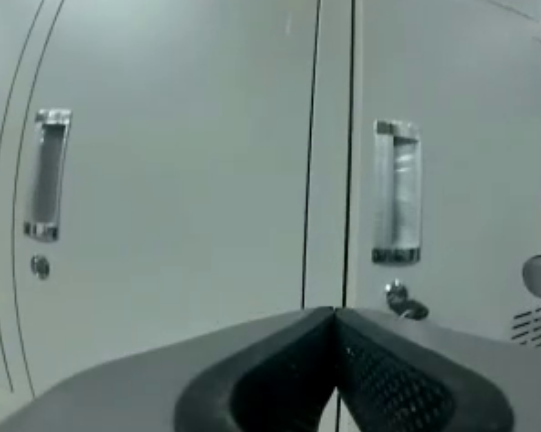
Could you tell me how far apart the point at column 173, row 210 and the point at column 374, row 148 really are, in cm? 15.8
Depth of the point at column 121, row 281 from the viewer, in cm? 21.4
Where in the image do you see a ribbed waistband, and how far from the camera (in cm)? Not found.
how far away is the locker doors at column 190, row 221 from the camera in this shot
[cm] 20.9
